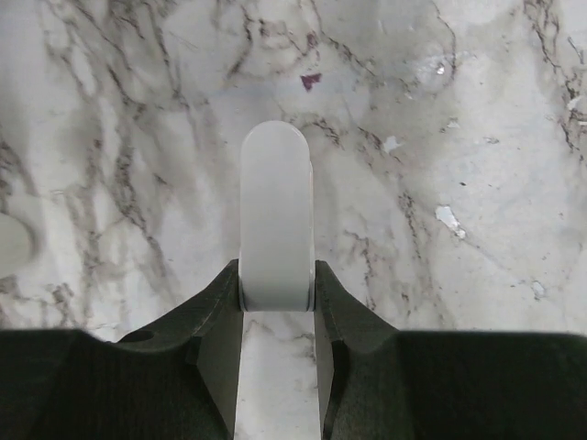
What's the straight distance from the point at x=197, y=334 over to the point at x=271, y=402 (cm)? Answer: 4.0 centimeters
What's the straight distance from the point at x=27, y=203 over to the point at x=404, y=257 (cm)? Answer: 19.4 centimeters
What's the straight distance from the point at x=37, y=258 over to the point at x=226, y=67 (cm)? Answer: 14.2 centimeters
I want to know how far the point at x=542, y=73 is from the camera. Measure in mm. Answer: 150 millimeters
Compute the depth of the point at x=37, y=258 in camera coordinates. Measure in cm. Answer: 19.0 centimeters
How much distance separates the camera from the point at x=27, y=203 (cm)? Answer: 18.5 centimeters
